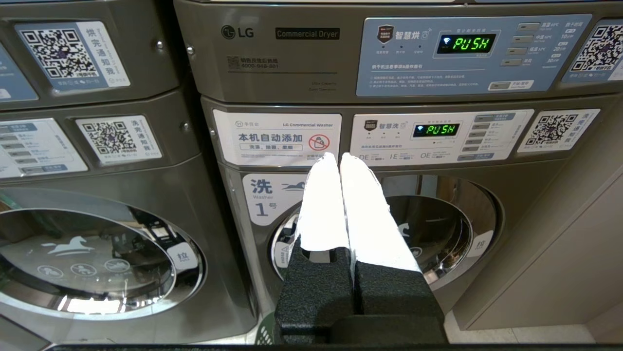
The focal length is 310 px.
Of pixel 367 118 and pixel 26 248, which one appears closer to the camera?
pixel 367 118

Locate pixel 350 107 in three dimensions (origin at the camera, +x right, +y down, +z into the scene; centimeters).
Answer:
(5.5, -9.7, 45.2)

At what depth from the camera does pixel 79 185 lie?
0.55m

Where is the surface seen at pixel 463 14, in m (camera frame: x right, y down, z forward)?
(0.176, -0.187, 0.365)

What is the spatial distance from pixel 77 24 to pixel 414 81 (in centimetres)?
41.9

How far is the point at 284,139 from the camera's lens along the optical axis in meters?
0.49

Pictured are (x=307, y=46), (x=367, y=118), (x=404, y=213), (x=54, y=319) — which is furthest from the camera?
(x=54, y=319)

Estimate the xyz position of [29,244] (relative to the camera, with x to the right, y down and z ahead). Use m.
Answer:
(-0.590, 0.142, 0.669)

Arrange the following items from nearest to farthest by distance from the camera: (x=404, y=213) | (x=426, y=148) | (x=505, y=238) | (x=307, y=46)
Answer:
(x=307, y=46) < (x=426, y=148) < (x=404, y=213) < (x=505, y=238)

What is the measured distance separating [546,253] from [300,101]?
0.79 metres

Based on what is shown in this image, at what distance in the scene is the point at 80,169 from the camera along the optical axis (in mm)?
522

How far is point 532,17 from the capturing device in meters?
0.38

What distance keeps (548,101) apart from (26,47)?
0.71m

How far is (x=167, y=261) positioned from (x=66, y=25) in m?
0.54

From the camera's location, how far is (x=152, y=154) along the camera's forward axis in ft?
1.73

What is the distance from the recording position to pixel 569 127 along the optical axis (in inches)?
20.75

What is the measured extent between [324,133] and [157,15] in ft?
0.88

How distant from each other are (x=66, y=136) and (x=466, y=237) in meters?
0.81

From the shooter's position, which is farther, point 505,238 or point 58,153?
point 505,238

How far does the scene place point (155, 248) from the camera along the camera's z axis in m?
0.72

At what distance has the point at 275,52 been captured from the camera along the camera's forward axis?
39.4cm

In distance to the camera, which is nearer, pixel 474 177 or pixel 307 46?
pixel 307 46

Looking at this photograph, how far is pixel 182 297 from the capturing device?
86.7 centimetres
